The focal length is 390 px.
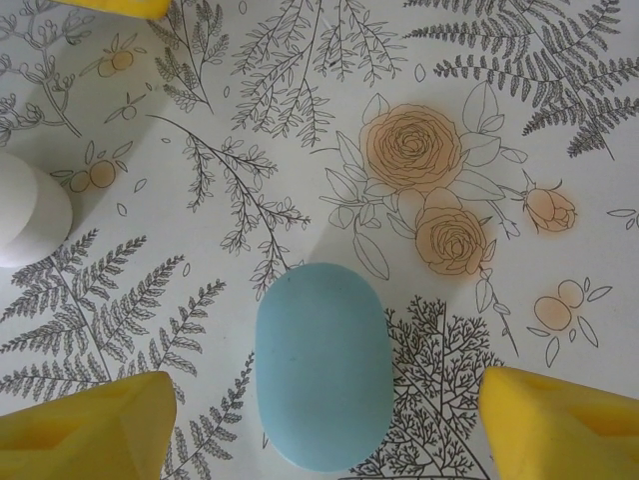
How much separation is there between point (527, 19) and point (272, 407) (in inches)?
7.52

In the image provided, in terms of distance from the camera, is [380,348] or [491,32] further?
[491,32]

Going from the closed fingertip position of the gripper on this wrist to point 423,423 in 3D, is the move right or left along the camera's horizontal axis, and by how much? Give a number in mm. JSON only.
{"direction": "right", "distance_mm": 33}

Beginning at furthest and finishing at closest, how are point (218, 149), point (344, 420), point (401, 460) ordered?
point (218, 149) > point (401, 460) > point (344, 420)

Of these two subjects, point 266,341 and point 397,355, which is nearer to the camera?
point 266,341

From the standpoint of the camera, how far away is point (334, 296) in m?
0.12

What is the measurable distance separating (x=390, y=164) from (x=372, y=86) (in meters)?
0.04

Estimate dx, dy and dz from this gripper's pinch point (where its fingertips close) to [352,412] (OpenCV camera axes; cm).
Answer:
(0.7, 1.2, 1.3)

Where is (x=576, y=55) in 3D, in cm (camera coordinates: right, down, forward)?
(10.9, -7.9, 16.6)

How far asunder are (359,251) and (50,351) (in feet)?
0.40

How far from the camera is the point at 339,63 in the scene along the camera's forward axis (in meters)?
0.17

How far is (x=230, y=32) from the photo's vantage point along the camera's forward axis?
0.18 m

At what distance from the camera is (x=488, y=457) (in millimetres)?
125

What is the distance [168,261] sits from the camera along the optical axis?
151 millimetres

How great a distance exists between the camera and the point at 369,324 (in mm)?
113

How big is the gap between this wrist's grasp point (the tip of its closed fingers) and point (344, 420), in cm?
2.0

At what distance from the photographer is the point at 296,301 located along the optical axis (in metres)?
0.12

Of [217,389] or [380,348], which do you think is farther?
[217,389]

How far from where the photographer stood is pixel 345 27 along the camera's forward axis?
177mm

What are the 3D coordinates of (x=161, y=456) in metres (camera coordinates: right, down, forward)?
(-0.036, 0.048, 0.086)

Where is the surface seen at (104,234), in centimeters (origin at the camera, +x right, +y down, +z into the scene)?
(-8.8, -0.2, 15.5)

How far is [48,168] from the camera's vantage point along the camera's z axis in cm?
16.6

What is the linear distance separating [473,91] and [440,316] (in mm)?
96

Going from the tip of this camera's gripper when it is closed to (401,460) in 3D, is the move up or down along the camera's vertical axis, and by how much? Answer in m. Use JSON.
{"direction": "down", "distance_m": 0.036}

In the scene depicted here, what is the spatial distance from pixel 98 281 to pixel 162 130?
6.8 cm

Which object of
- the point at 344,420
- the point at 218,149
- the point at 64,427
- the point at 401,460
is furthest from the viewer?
the point at 218,149

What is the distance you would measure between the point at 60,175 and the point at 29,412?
0.12m
